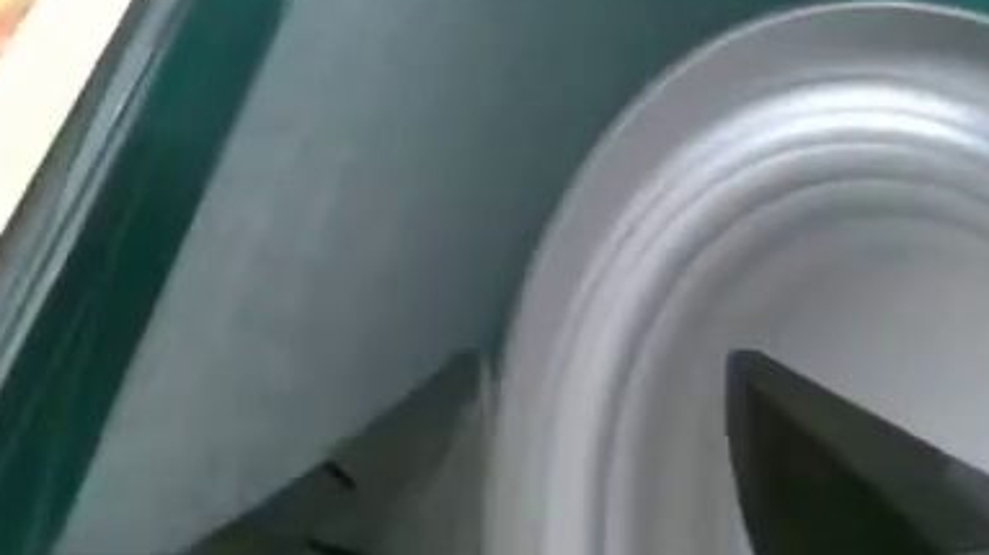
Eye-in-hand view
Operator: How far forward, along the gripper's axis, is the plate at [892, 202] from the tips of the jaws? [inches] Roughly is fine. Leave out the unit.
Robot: 3
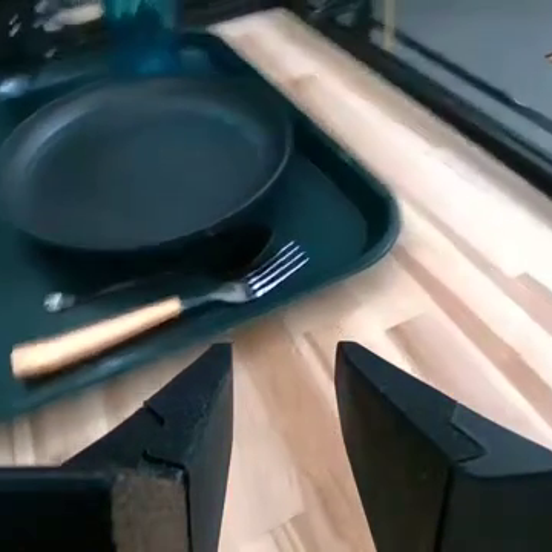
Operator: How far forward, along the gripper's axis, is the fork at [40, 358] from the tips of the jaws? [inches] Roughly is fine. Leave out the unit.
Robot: 7
